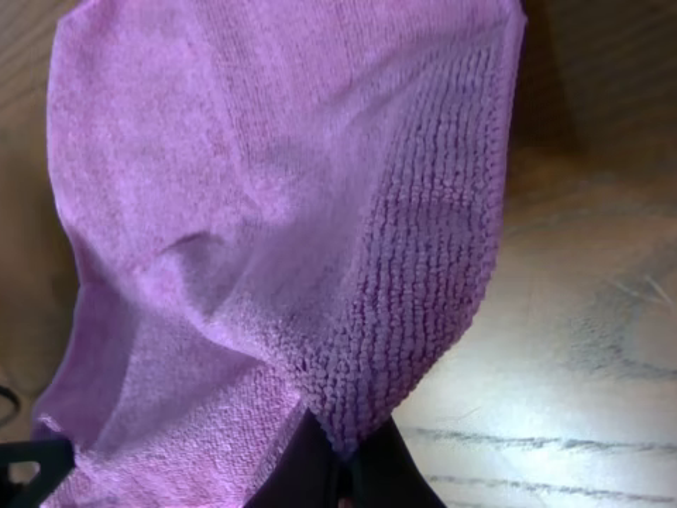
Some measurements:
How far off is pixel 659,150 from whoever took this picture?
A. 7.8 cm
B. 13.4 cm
B
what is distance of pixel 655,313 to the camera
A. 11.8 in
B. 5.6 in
B
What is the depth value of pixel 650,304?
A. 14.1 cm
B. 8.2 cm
A
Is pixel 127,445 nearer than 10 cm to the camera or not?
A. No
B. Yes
A
